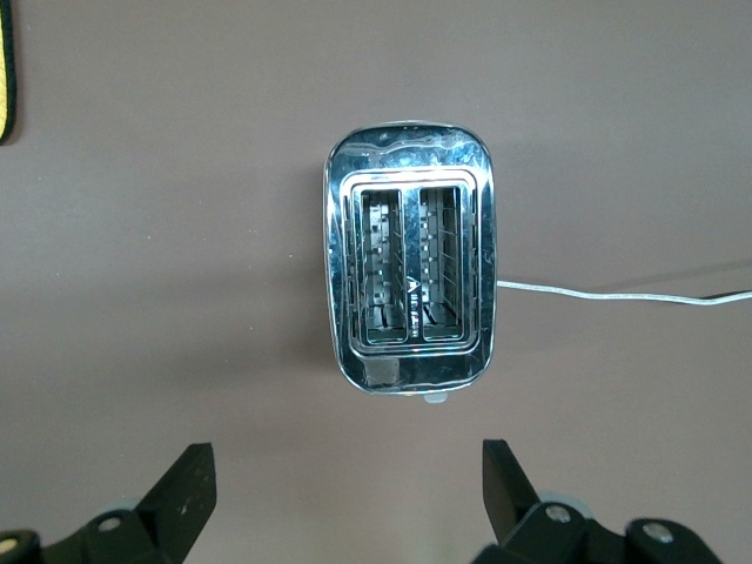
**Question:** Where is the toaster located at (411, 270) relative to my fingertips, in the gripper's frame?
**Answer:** 4.3 cm to the right, 4.3 cm up, 25.2 cm forward

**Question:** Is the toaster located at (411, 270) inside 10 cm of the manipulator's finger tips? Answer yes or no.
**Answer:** no

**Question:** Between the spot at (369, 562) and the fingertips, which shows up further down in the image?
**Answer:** the spot at (369, 562)

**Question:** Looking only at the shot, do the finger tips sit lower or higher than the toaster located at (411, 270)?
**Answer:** lower

